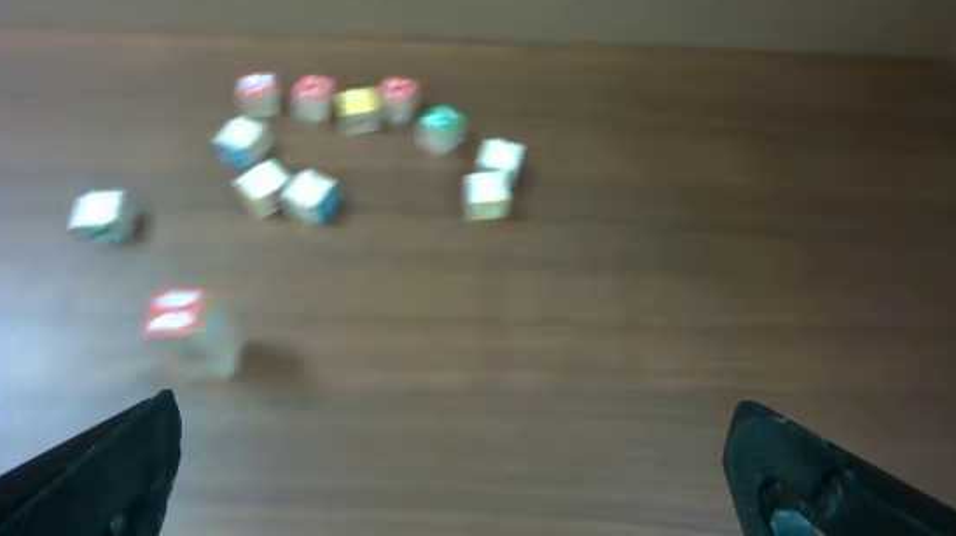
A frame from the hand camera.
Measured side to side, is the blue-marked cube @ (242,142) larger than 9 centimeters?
no

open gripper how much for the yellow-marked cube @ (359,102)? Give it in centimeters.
roughly 4.2 centimeters

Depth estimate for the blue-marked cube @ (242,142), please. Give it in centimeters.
The camera is 50.0 centimeters from the blue-marked cube @ (242,142).

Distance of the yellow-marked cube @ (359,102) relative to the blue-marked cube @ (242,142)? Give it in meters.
About 0.112 meters.

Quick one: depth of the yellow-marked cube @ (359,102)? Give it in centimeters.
Depth: 53.5 centimeters.

